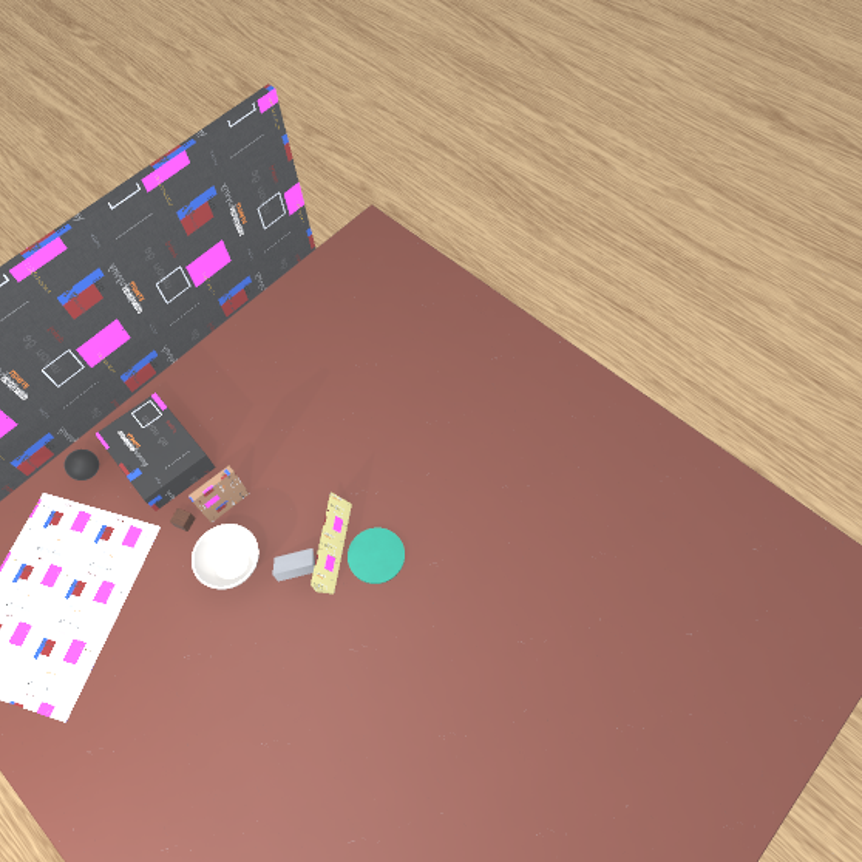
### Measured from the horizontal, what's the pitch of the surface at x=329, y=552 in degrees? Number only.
57

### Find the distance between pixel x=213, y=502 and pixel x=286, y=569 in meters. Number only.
0.154

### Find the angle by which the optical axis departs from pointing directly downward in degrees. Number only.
27

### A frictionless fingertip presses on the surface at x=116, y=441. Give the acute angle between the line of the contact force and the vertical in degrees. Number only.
0

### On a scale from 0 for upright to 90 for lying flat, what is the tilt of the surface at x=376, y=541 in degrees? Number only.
90

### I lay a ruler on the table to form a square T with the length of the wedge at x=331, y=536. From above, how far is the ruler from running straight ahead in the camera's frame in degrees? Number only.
82

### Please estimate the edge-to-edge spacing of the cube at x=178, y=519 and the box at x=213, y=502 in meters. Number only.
0.018

